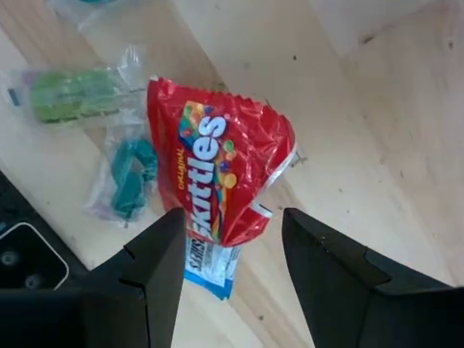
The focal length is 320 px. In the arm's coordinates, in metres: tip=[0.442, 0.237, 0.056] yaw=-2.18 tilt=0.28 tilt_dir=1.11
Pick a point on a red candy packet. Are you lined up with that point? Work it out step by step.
Red candy packet: at (219, 174)
Where the gripper would land: (250, 205)
Offset right in the picture ≈ -0.014 m
Offset up in the picture ≈ 0.011 m
Picture right, in the arm's axes = (cos(yaw), sin(yaw)) = (cos(-2.18), sin(-2.18)) = (-0.572, -0.820)
Picture up, in the arm's axes = (-sin(yaw), cos(yaw)) = (0.820, -0.572)
Move = offset right × picture right + offset up × picture up = -0.014 × (-0.572, -0.820) + 0.011 × (0.820, -0.572) = (0.017, 0.005) m
Target = tip + move = (0.442, 0.237) + (0.017, 0.005) = (0.459, 0.242) m
Length of the move = √(0.017² + 0.005²) = 0.018 m
Lined up (within 0.02 m)? 0.018 < 0.02, so yes
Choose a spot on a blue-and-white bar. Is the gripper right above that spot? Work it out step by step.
Blue-and-white bar: at (210, 269)
Where the gripper would land: (250, 205)
Offset right in the picture ≈ -0.021 m
Offset up in the picture ≈ -0.048 m
Picture right, in the arm's axes = (cos(yaw), sin(yaw)) = (cos(-2.18), sin(-2.18)) = (-0.572, -0.820)
Picture up, in the arm's axes = (-sin(yaw), cos(yaw)) = (0.820, -0.572)
Move = offset right × picture right + offset up × picture up = -0.021 × (-0.572, -0.820) + (-0.048) × (0.820, -0.572) = (-0.027, 0.045) m
Target = tip + move = (0.442, 0.237) + (-0.027, 0.045) = (0.415, 0.282) m
Length of the move = √((-0.027)² + 0.045²) = 0.052 m
Lined up (within 0.02 m)? 0.052 ≥ 0.02, so no
